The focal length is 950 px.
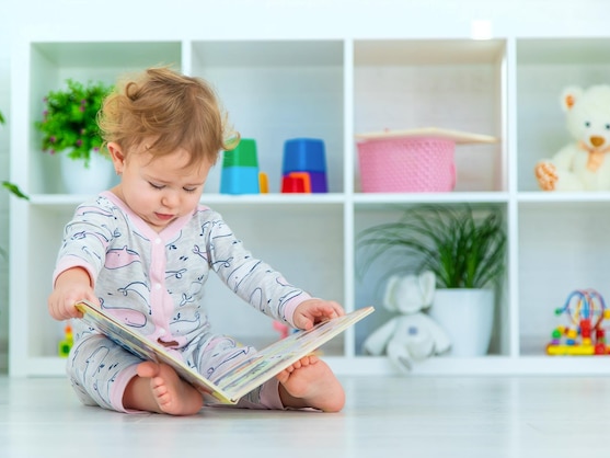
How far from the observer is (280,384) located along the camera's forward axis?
1.48 meters

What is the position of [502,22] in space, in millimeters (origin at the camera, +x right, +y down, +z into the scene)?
(480, -503, 2330)

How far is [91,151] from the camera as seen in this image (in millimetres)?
2381

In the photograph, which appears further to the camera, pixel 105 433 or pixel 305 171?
pixel 305 171

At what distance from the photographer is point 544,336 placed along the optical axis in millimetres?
2634

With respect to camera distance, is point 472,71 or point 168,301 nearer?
point 168,301

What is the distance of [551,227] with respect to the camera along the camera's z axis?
8.73ft

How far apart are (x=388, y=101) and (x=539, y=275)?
2.10 feet

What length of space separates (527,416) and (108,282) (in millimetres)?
707

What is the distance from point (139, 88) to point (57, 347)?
1.22 m

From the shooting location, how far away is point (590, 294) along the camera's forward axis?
2.57 meters

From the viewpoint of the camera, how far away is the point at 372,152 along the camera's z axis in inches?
93.5

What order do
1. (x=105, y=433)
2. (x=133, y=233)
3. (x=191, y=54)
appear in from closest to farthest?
(x=105, y=433) < (x=133, y=233) < (x=191, y=54)

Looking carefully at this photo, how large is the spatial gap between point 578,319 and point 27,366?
4.57 ft

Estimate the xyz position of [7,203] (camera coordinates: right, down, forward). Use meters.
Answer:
(-0.83, -0.07, 2.66)

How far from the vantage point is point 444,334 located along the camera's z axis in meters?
2.30

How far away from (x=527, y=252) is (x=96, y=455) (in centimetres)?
182

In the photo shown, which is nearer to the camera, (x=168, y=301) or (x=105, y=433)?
(x=105, y=433)

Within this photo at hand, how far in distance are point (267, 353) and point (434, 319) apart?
3.20 feet

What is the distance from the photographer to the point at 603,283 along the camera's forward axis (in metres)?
2.63

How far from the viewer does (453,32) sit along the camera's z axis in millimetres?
2328

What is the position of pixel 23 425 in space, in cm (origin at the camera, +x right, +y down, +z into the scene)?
(-40, 28, 134)

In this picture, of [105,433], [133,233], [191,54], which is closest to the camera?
[105,433]
